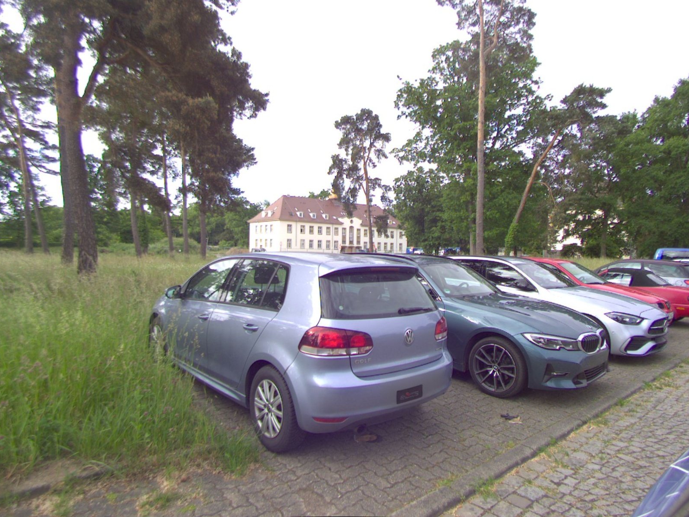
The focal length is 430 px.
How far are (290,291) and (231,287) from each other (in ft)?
3.06

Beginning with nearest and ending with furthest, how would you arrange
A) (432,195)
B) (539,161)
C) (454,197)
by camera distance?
(539,161)
(454,197)
(432,195)

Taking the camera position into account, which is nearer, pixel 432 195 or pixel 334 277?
pixel 334 277

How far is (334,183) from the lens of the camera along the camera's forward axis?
59.7m

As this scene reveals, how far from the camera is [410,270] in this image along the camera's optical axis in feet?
12.5

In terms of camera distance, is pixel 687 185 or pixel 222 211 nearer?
pixel 222 211

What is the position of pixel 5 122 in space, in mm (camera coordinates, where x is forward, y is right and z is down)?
(6523, -5236, -2020)

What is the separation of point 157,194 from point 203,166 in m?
2.36

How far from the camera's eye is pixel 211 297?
4409mm

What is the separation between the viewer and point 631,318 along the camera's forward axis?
627 centimetres

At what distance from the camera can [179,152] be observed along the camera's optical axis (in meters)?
10.0

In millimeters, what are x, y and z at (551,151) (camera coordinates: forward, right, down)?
(49602, 23926, -11908)

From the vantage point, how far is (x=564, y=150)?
48634mm

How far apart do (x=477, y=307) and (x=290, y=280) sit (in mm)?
2507

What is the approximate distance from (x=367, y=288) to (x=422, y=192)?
3088 inches

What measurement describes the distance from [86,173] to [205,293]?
8.77m

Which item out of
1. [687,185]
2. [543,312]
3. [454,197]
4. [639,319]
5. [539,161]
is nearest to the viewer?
[543,312]

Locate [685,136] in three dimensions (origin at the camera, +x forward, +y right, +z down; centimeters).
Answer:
(5677, 4502, -1551)

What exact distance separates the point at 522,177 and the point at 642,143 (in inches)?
568

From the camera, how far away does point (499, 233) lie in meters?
53.5

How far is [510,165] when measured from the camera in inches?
2095

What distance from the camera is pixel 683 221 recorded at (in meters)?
57.3

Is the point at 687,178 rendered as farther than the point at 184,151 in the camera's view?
Yes
